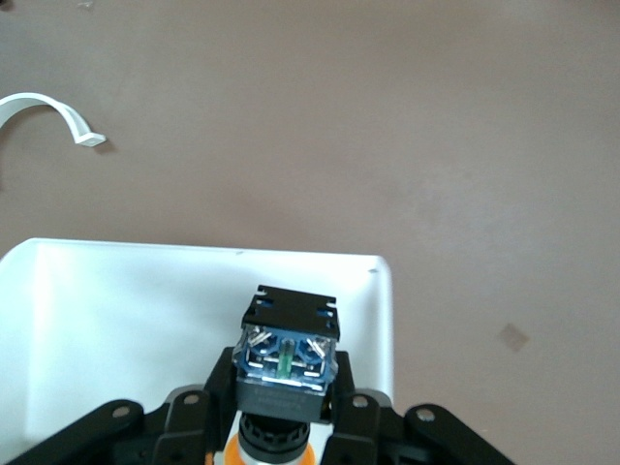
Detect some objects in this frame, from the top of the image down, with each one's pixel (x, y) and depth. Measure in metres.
1. white curved plastic strip: [81, 134], 0.491 m
2. white plastic bin: [84, 325], 0.288 m

